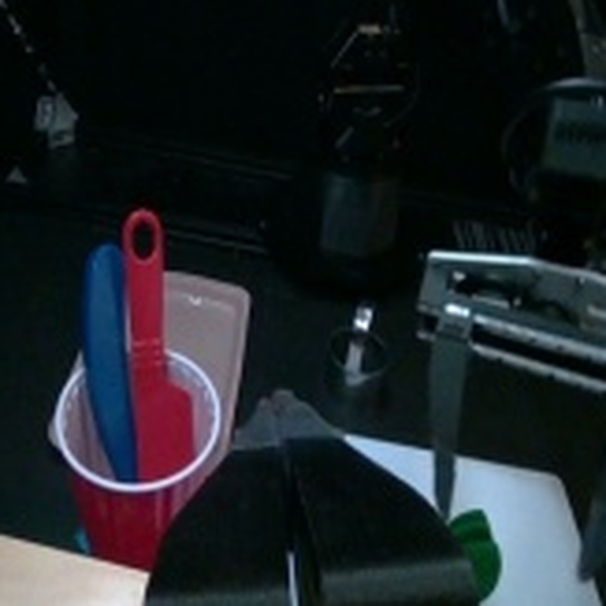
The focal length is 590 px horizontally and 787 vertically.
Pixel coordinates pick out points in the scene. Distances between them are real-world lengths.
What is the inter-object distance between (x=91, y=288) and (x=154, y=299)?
38 mm

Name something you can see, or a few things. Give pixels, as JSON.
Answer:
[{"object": "red cup", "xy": [120, 518]}]

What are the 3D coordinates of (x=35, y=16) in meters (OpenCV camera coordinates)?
(-0.330, -0.265, 0.706)

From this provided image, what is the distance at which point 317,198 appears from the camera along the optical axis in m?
0.669

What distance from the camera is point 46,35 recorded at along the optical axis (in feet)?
2.419

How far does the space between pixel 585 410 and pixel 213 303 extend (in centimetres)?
37.9

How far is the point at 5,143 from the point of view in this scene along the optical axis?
67.6 centimetres

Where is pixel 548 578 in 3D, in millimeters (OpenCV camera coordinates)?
(186, 158, 448)

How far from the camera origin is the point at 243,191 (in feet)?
2.493

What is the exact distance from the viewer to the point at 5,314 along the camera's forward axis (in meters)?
0.538

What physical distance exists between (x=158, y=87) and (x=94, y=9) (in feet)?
0.348

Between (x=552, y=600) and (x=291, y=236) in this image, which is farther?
(x=291, y=236)

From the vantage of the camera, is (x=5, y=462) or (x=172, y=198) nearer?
(x=5, y=462)

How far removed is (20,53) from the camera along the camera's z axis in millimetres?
682

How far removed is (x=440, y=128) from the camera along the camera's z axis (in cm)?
80.3

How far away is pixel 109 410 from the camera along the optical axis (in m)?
0.353

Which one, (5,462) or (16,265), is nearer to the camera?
(5,462)

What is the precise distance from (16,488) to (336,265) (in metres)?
0.367
